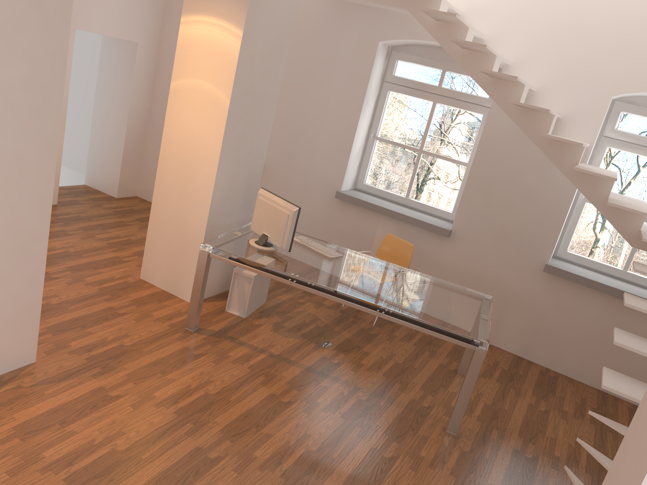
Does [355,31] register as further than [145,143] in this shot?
No

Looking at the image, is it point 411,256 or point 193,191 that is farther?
point 411,256

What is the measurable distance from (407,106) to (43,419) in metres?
6.23

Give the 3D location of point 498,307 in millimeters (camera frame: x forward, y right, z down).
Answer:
(5658, 1771, 654)

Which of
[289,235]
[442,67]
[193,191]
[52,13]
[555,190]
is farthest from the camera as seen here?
[442,67]

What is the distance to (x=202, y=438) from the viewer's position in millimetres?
3329

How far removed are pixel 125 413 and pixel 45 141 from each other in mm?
1655

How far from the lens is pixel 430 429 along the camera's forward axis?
13.1 feet

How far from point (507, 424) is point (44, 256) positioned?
3.51 metres

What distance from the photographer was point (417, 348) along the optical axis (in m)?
5.23

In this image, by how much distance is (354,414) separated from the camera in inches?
156

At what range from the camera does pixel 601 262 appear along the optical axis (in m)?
5.48

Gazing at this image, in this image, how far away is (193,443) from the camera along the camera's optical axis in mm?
3269

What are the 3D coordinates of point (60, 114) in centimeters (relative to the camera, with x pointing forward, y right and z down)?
(318, -149, -73)

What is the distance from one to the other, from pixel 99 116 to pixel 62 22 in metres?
4.60

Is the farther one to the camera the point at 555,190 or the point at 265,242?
the point at 555,190

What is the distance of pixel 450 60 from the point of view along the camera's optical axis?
19.2 ft

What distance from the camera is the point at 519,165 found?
5.36 m

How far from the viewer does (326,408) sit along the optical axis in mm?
3940

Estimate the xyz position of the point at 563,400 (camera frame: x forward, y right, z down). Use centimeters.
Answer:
(494, 212, 140)

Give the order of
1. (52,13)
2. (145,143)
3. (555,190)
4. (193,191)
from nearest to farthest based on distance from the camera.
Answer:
(52,13) → (193,191) → (555,190) → (145,143)

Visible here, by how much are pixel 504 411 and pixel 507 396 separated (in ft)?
0.92

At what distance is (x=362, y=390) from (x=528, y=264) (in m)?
2.26
